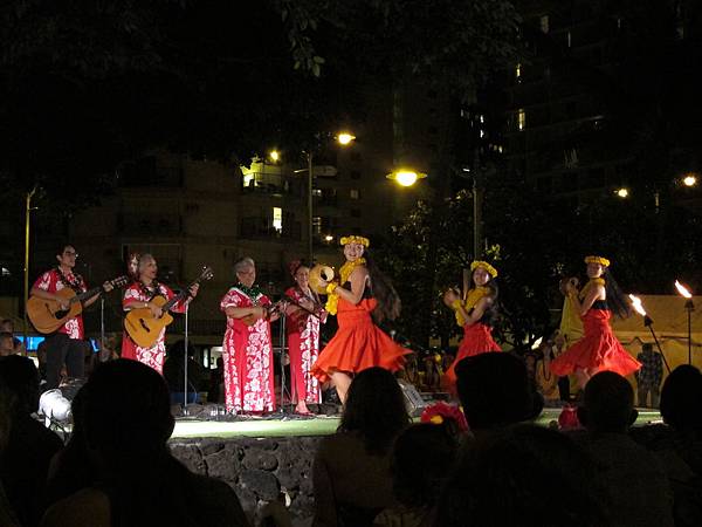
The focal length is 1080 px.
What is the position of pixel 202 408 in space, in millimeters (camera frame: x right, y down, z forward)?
(-1712, 1672, 12508)

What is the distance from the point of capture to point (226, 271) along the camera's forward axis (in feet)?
160

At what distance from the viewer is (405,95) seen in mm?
74812

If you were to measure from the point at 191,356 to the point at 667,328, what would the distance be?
26.9 feet

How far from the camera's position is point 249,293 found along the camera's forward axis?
1230 cm

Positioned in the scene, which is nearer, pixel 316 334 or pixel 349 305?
pixel 349 305

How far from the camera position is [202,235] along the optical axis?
4769cm

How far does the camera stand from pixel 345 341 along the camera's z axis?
10.7 meters

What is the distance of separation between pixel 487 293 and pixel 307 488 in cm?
379

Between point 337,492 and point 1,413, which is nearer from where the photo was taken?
point 1,413

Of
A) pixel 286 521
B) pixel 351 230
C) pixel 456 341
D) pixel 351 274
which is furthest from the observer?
pixel 351 230

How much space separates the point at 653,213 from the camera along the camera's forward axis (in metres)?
44.2

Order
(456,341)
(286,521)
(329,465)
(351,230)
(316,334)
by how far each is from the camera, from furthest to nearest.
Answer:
(351,230) > (456,341) > (316,334) > (329,465) > (286,521)

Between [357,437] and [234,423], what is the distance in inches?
291

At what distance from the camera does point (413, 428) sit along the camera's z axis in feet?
11.9

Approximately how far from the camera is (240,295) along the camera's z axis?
40.3 feet

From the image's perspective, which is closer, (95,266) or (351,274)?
(351,274)

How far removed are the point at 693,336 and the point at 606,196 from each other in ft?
106

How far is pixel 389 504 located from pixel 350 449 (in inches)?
10.7

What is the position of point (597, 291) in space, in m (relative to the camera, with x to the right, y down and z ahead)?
(2.74, 0.31, 12.05)

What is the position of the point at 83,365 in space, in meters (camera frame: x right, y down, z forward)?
(-2.87, 1.10, 11.62)

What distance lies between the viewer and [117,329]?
39.7 metres

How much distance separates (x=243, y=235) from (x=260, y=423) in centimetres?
3862
